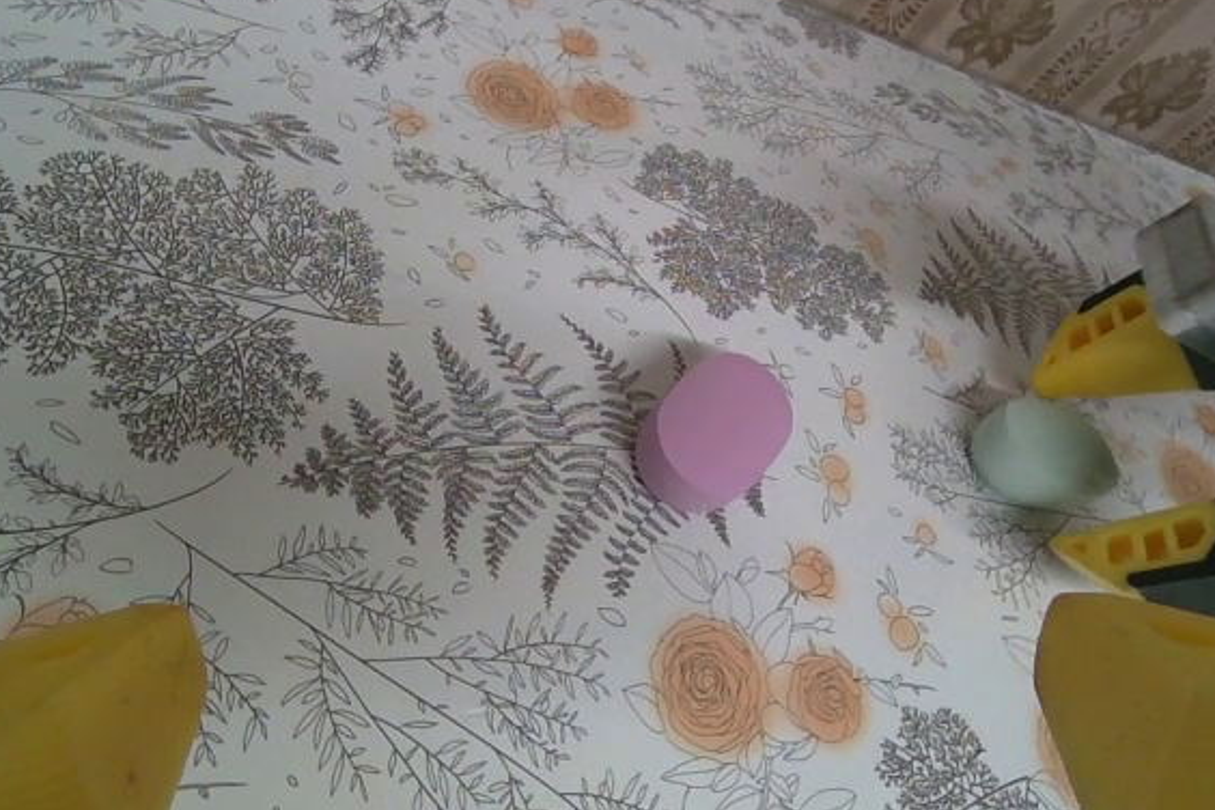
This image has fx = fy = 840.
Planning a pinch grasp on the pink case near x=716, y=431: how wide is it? About 4.0 cm
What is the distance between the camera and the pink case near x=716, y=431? About 27.1 cm
